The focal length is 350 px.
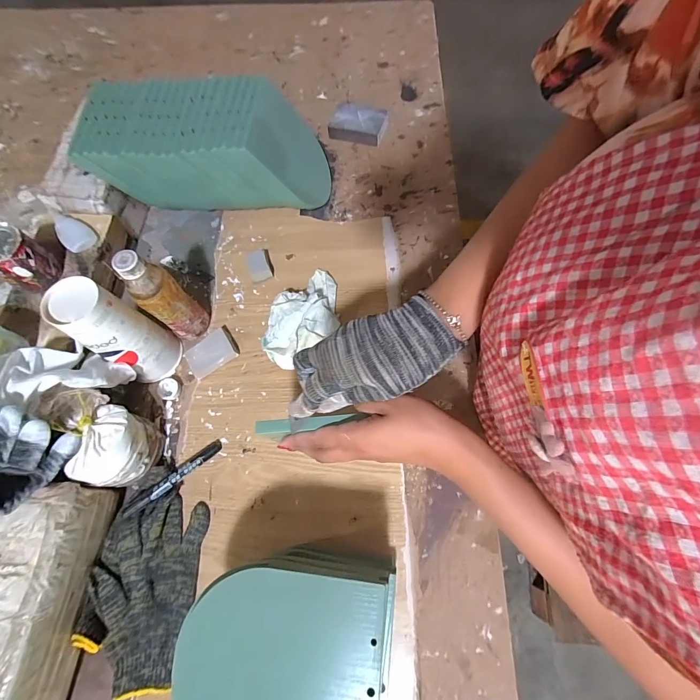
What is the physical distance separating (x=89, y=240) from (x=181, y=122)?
220 millimetres

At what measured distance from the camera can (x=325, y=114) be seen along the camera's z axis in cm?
73.2

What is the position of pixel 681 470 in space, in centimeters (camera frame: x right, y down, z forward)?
(10.1, 3.7, 10.7)

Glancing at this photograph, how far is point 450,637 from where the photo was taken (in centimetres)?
38.3

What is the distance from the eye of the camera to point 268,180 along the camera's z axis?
0.532 meters

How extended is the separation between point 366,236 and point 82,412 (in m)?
0.463

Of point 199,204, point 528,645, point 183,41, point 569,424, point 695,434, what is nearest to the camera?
point 695,434

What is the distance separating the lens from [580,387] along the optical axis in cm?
14.0

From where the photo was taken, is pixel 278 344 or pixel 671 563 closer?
pixel 671 563

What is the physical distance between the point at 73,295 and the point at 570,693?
1.629 metres

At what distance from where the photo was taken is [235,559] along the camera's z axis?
42.7 centimetres

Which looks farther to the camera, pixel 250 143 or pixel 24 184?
pixel 24 184

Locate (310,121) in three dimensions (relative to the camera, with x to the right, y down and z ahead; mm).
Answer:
(-82, -467, 721)

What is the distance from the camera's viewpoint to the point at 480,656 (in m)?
0.373

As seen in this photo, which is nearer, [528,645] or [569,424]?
[569,424]

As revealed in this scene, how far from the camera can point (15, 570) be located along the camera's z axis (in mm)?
351

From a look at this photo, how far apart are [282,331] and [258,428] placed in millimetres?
194

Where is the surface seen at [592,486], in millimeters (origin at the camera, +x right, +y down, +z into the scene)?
(101, 57, 147)

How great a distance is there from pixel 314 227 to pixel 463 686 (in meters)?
0.638

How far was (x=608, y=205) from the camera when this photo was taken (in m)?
0.173

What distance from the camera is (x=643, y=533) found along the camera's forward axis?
0.126 metres

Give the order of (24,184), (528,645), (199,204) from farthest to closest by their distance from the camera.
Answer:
(528,645) → (24,184) → (199,204)

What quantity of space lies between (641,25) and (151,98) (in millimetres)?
602
